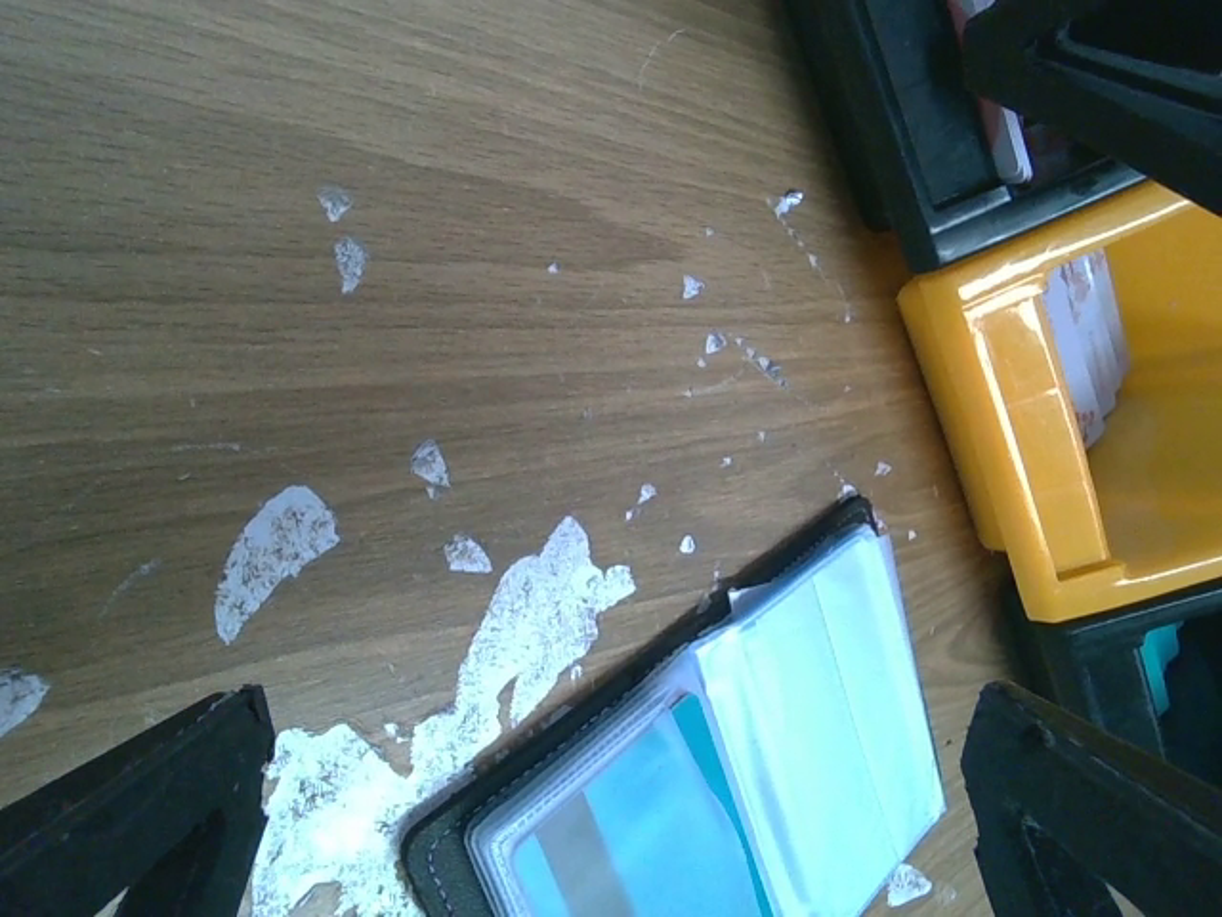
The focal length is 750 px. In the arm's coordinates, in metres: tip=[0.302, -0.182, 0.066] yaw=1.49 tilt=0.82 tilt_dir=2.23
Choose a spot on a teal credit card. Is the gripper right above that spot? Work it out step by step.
Teal credit card: at (646, 841)
Going straight down, the gripper lands at: (424, 667)
Offset right in the picture ≈ 0.044 m
Offset up in the picture ≈ -0.040 m
Picture right, in the arm's axes = (cos(yaw), sin(yaw)) = (cos(1.49), sin(1.49)) = (0.081, 0.997)
Picture up, in the arm's axes = (-sin(yaw), cos(yaw)) = (-0.997, 0.081)
Move = offset right · picture right + offset up · picture up = 0.044 · (0.081, 0.997) + (-0.040) · (-0.997, 0.081) = (0.043, 0.041) m
Goal = tip + move = (0.302, -0.182) + (0.043, 0.041) = (0.345, -0.141) m
Length of the move = √(0.043² + 0.041²) = 0.059 m
Lined up (within 0.02 m)? 0.059 ≥ 0.02, so no
